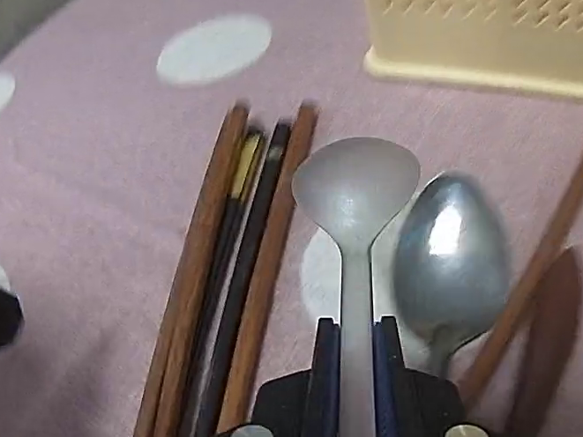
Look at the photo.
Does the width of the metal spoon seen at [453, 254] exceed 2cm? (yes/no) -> yes
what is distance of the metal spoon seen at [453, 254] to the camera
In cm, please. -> 15.9cm
